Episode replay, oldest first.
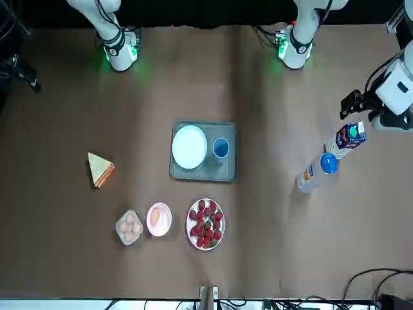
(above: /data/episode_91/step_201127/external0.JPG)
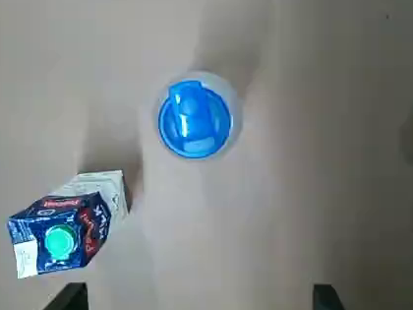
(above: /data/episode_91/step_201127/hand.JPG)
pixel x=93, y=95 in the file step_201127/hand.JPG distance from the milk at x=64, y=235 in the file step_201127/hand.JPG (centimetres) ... 24
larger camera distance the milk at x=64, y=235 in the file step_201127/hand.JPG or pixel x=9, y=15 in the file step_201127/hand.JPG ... pixel x=9, y=15 in the file step_201127/hand.JPG
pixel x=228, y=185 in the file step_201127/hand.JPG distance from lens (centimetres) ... 59
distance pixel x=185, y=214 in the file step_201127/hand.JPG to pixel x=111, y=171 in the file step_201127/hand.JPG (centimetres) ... 13
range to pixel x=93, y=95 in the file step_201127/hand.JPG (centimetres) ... 57
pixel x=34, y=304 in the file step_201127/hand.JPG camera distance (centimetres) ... 65
